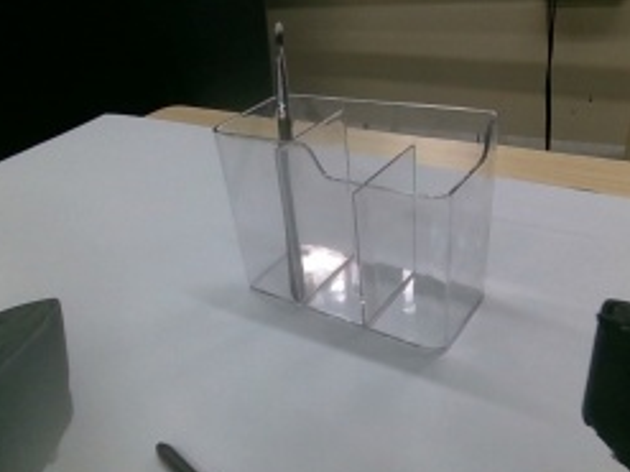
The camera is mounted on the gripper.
**would the organizer be more than 6 centimetres across
(yes/no)**
yes

**Tell me the distance from the viewpoint to the organizer. Report lengths in centimeters. Number only.**
24.2

